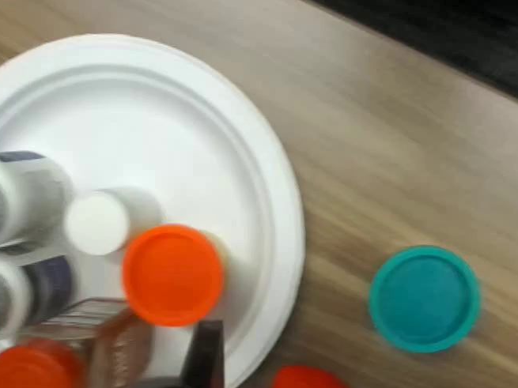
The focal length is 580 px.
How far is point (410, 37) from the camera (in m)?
1.310
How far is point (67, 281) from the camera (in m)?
0.332
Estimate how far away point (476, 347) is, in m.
0.325
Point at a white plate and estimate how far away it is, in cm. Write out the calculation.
Position in the image: (105, 101)
Opposite edges: (4, 64), (296, 288)
Size in pixels = √((296 − 4)² + (288 − 64)²) = 368 px
Real size ≈ 19.8 cm
Depth = focal length × real size / size in pixels = 580 × 19.8 / 368 = 31.2 cm
